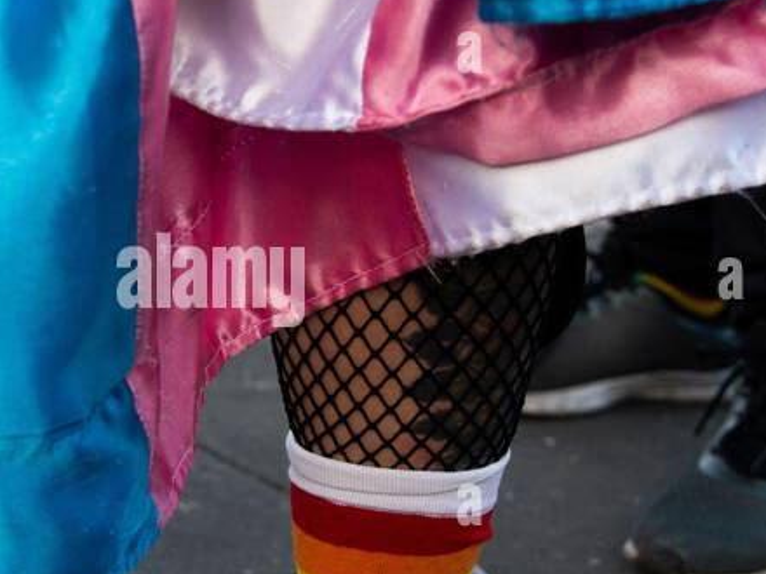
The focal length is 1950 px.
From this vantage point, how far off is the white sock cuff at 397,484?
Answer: Depth: 912 millimetres.
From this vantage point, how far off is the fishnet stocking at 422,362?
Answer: Depth: 904 millimetres.
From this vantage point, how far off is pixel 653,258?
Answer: Depth: 1624 millimetres.
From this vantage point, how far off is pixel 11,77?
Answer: Depth: 777 millimetres.
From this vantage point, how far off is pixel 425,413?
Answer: Depth: 909 millimetres.
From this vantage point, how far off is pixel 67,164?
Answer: Depth: 769 millimetres.
